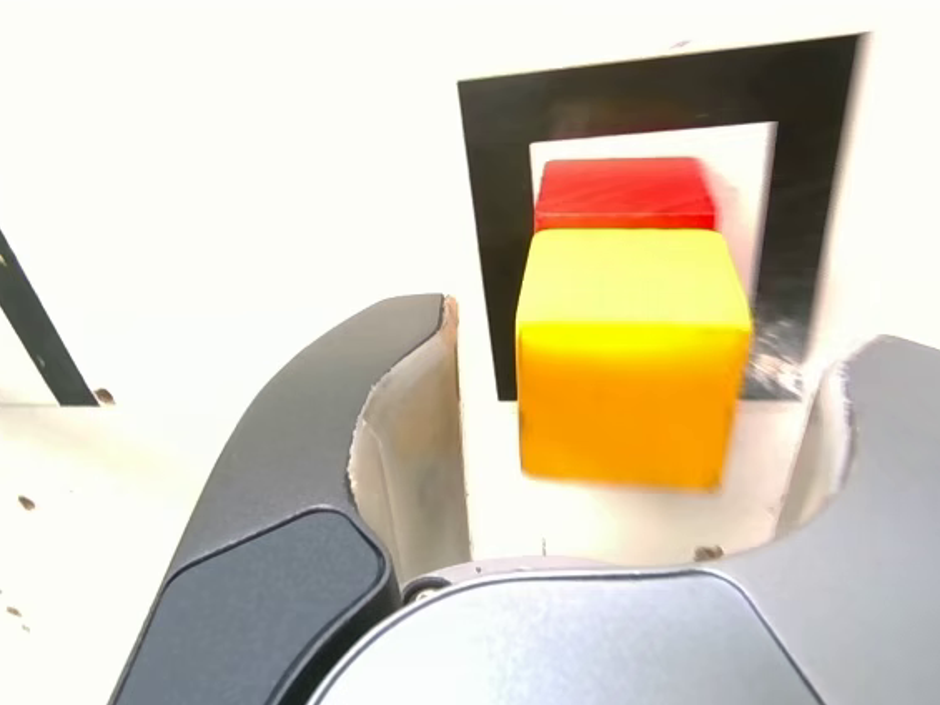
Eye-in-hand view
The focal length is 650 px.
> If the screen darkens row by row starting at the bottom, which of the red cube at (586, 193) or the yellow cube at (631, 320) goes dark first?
the yellow cube
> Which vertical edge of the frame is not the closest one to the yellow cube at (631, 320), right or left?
left
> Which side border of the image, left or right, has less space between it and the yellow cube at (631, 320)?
right
